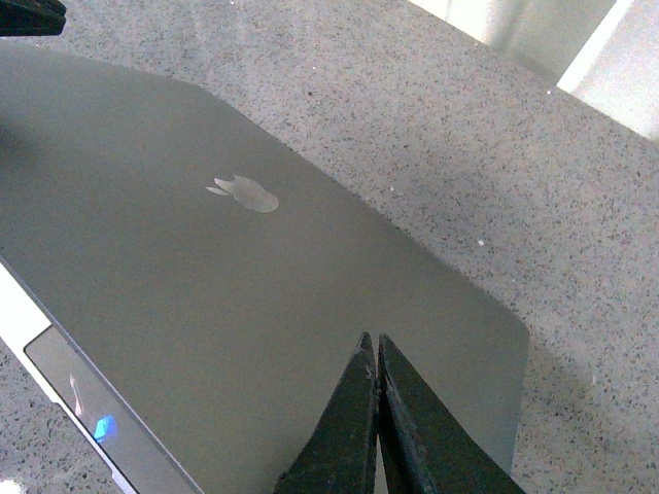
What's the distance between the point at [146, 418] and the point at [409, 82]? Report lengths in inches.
13.0 in
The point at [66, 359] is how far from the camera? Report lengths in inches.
9.3 in
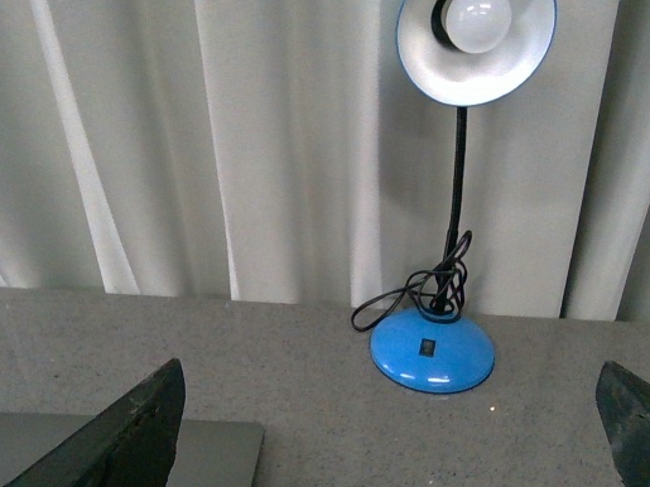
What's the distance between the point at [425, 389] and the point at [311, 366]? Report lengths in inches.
5.0 in
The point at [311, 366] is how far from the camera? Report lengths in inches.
21.5 in
